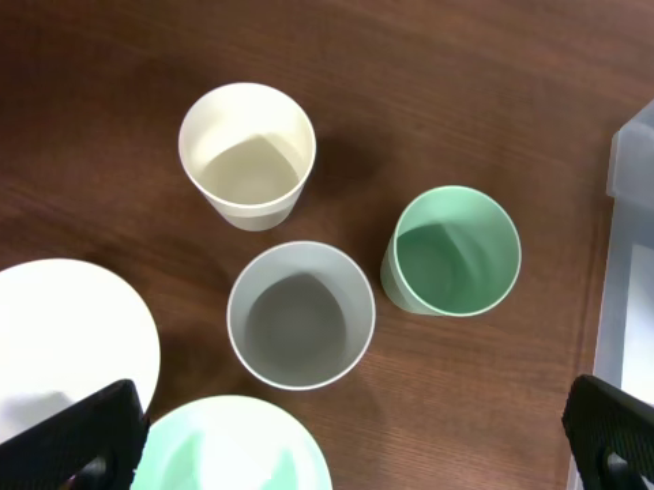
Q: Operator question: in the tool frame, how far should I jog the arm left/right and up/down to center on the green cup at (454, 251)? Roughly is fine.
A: The alignment correction needed for the green cup at (454, 251) in the gripper's own frame is 69 mm right and 73 mm down.
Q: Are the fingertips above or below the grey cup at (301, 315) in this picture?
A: The fingertips appear below the grey cup at (301, 315) in the picture.
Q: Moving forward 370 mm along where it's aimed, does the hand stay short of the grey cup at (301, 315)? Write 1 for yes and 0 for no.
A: 0
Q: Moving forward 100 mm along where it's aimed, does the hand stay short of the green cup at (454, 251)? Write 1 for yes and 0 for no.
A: 1
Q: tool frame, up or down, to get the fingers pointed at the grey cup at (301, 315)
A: In the gripper's own frame, the vertical direction toward the grey cup at (301, 315) is down.
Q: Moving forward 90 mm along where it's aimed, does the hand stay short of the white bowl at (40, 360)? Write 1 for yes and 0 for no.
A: 1
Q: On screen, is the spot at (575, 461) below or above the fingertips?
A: In the photo, the spot at (575, 461) is below the fingertips.
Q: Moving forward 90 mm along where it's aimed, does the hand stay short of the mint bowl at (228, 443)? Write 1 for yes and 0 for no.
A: 1
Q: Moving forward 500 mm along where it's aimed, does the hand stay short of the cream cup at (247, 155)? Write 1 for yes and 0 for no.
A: 0
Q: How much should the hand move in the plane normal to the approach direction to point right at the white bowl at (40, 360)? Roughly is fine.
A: Move the gripper 200 mm left and 113 mm down.
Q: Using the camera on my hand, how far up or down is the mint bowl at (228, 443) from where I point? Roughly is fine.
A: 164 mm down in the tool frame.
